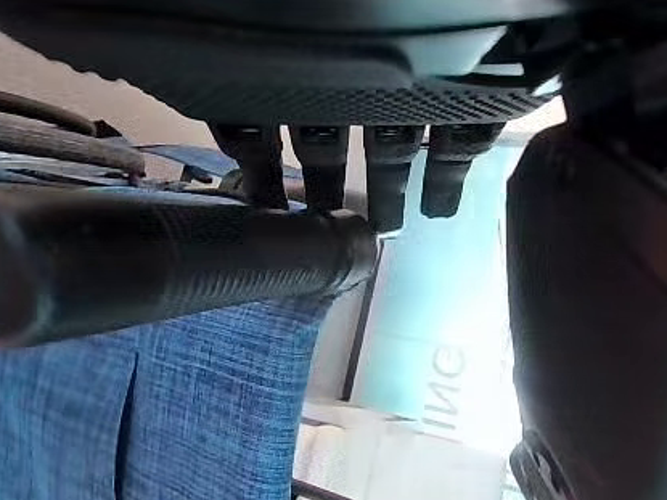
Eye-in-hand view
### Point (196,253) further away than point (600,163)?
yep

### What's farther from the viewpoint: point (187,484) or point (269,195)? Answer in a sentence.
Measured from the camera, the farther of point (187,484) and point (269,195) is point (187,484).

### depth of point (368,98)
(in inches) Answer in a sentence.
The range from the camera to point (368,98) is 2.8 in.

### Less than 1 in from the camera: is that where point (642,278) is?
nope

